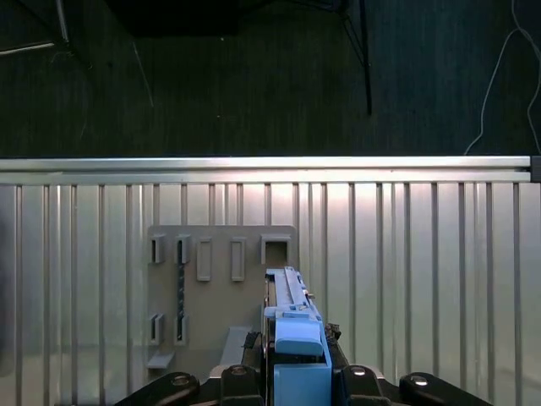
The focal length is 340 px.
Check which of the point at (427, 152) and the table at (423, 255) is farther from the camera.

point at (427, 152)

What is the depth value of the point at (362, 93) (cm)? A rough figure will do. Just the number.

129

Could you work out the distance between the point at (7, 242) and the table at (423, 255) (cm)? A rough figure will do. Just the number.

59

